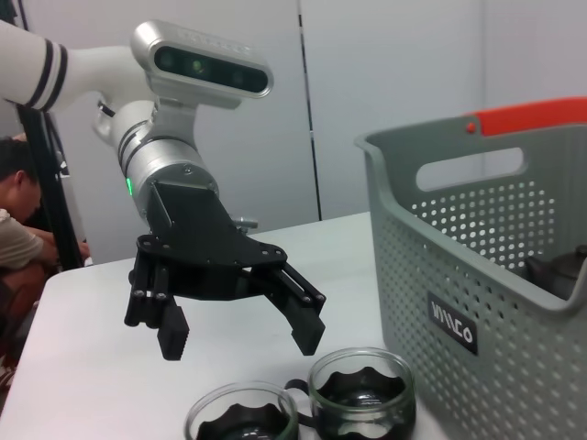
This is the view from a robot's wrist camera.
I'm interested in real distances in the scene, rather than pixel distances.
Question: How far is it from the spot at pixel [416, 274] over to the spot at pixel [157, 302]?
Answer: Roughly 18.1 cm.

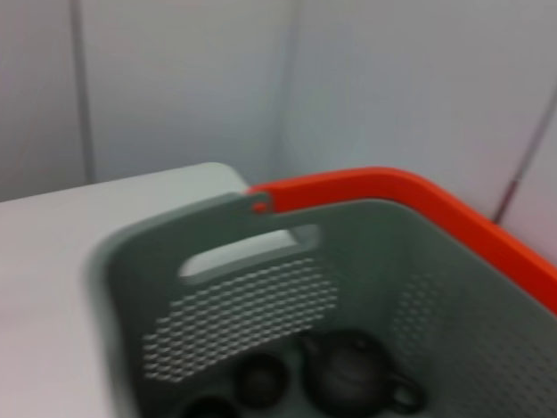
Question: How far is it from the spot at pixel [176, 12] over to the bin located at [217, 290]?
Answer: Roughly 43.7 cm.

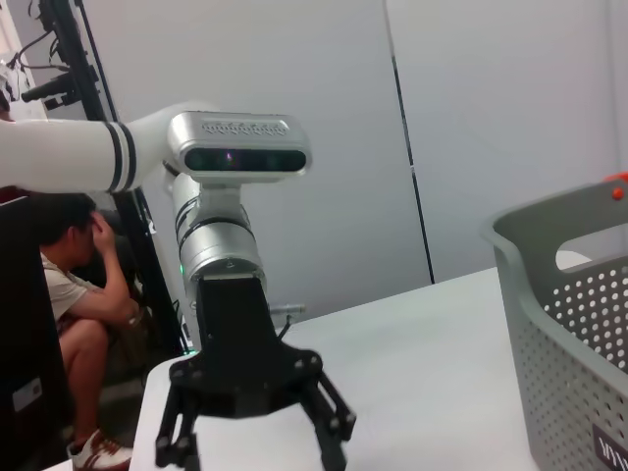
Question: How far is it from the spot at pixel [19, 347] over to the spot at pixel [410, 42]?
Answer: Roughly 67.0 cm.

